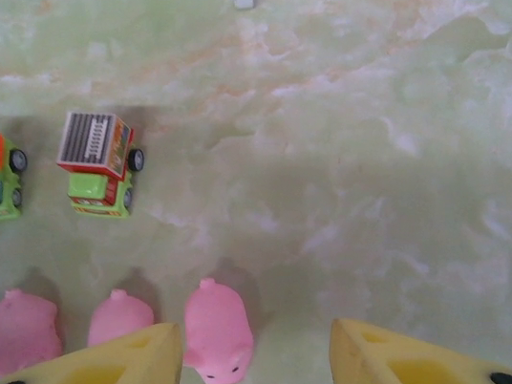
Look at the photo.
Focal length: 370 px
Would the stripe-roofed truck located at (98, 154) go between two walls 4 inches apart?
Yes
